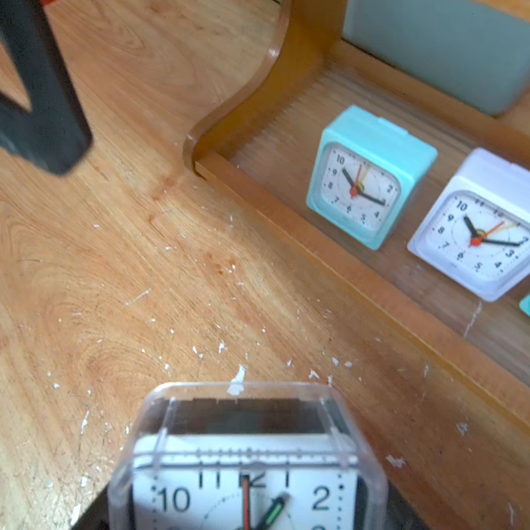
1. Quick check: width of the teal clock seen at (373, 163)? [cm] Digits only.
6.0
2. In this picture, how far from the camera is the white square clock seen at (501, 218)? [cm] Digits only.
17.8
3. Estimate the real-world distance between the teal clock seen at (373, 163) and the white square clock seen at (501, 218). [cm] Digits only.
7.1
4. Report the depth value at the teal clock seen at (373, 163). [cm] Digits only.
19.1
